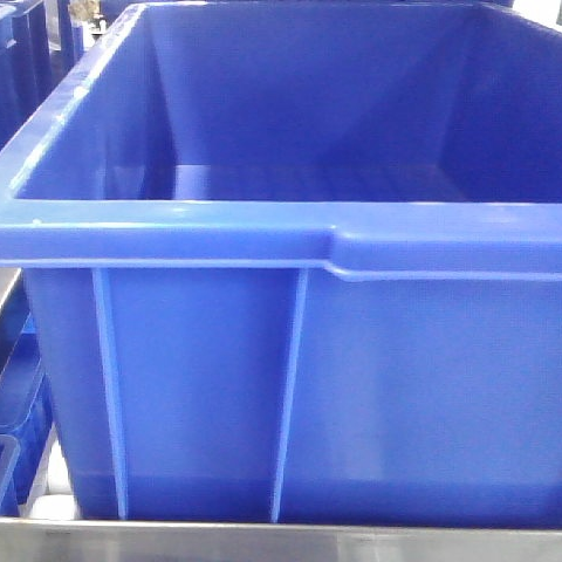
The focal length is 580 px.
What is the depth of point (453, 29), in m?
0.575
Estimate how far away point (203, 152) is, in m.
0.639
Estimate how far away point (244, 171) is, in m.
0.638
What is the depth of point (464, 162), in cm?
57.0
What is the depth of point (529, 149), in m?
0.456
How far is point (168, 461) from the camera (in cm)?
24.8
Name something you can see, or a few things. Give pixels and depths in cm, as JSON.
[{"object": "large blue crate front", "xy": [349, 200], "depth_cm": 57.5}]
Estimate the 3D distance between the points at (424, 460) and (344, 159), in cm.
44.8
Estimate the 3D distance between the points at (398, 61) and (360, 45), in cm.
4.4
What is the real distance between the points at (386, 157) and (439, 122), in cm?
6.3
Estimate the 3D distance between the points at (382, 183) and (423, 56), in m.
0.131
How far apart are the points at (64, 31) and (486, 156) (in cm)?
65.6
